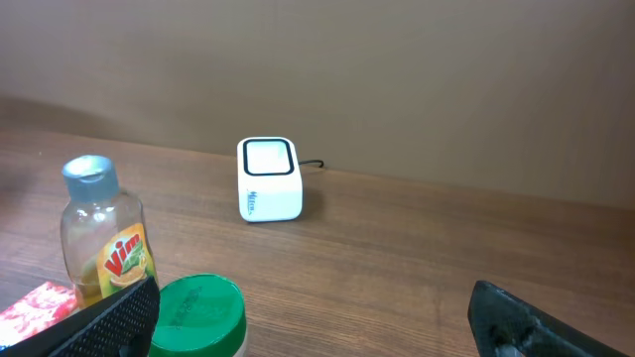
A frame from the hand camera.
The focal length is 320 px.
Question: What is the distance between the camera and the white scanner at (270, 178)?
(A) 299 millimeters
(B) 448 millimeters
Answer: (B)

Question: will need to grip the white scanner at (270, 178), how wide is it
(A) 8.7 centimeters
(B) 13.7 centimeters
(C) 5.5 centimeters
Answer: (A)

